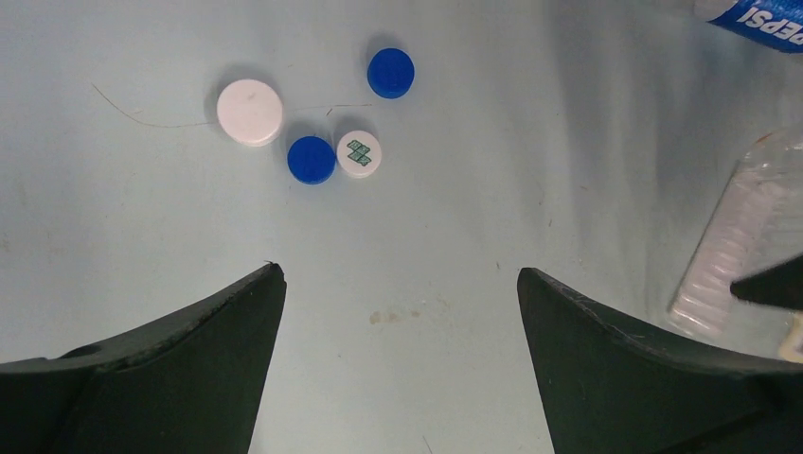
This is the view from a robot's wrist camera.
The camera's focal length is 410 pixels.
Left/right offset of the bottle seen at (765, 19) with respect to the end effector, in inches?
Right by 9.9in
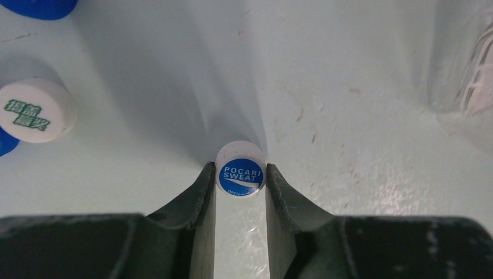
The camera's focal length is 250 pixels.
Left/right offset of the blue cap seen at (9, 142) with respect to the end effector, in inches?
Left by 4.7in
